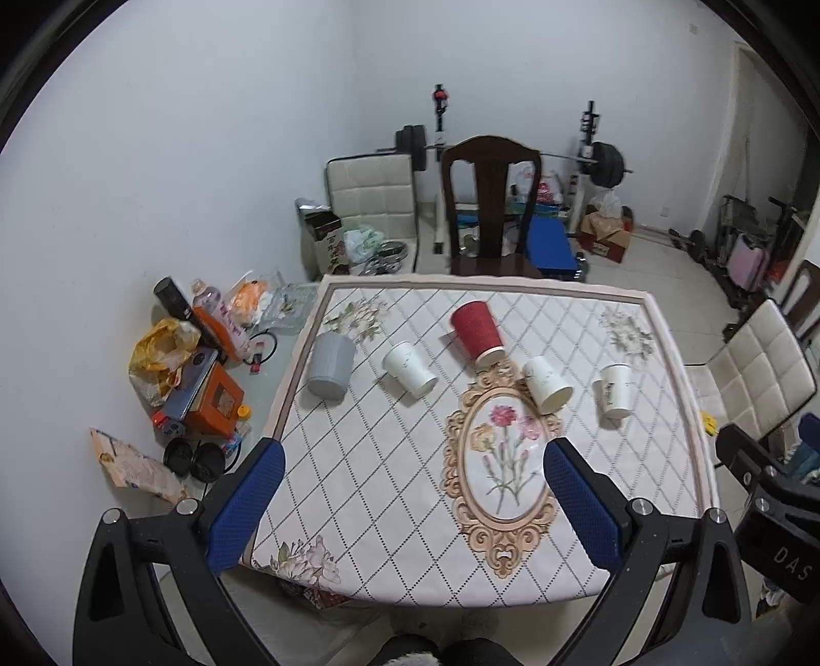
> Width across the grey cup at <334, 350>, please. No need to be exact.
approx. 8 centimetres
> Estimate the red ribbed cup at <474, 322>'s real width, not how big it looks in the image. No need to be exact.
approx. 7 centimetres
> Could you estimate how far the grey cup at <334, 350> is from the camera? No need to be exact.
approx. 57 centimetres
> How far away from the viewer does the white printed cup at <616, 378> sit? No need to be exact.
approx. 49 centimetres
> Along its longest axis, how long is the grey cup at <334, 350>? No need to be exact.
approx. 13 centimetres
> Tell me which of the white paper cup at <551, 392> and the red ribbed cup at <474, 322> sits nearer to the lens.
the white paper cup
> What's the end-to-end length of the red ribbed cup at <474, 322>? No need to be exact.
approx. 12 centimetres
